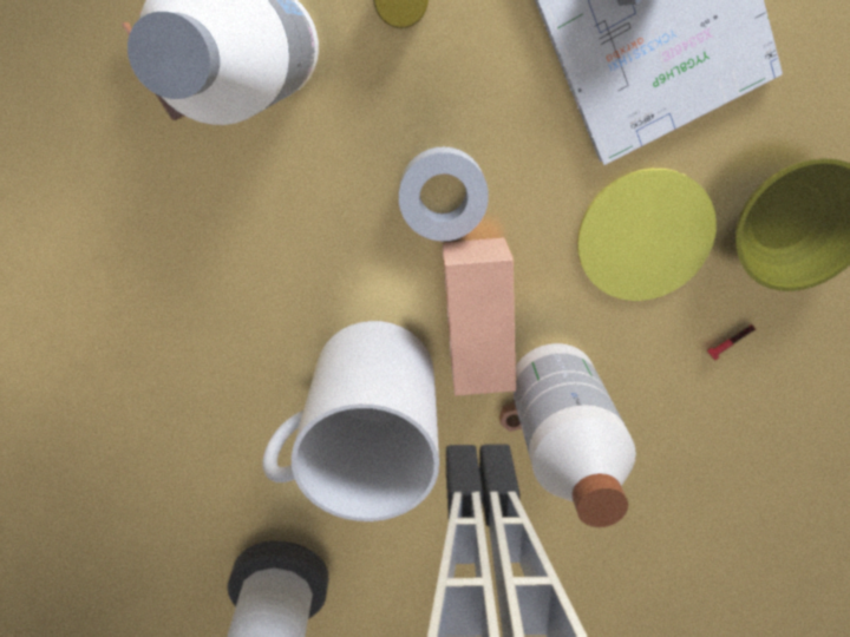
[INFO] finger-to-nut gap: 33 centimetres.
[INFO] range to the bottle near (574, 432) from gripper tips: 23 centimetres.
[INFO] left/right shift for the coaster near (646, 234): 14 centimetres right.
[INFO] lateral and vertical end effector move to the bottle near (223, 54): 9 centimetres left, 10 centimetres up.
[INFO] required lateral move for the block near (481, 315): Right.
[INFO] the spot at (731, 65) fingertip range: 33 centimetres.
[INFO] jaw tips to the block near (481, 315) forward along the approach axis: 24 centimetres.
